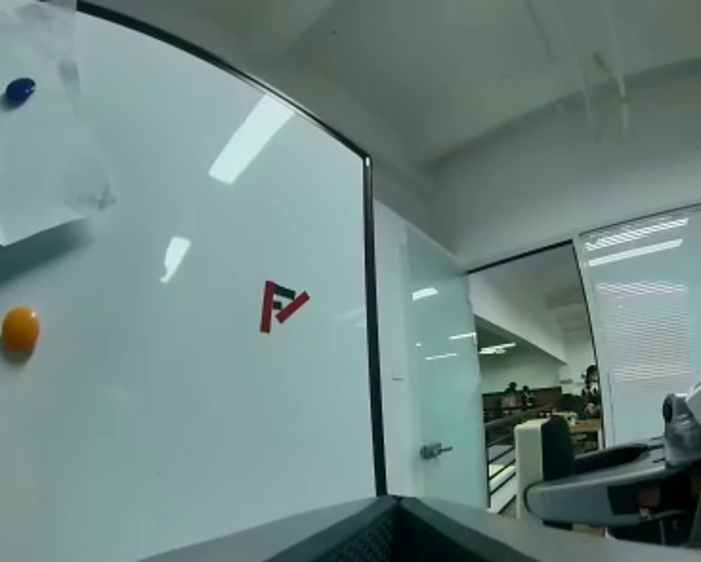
[request] Say which is nearer to the lens: the surface at column 465, row 348 or the surface at column 379, row 492.
[reply] the surface at column 379, row 492
[request] Need the farther of the surface at column 396, row 561 and the surface at column 161, row 536 from the camera.
[reply] The surface at column 161, row 536, it's more distant.
[request] How far is the surface at column 575, row 301 from where the picture was taken?
[reply] Estimated at 1938 mm.
[request] Given the surface at column 468, row 559 and the surface at column 367, row 354, return the one farther from the camera.
[reply] The farther one is the surface at column 367, row 354.
[request] Any idea how far the surface at column 379, row 492 is from the surface at column 367, row 354?
[reply] 190 mm or so.
[request] Tell me how far it is between the surface at column 161, row 536 and the surface at column 396, row 561.
[reply] approx 214 mm
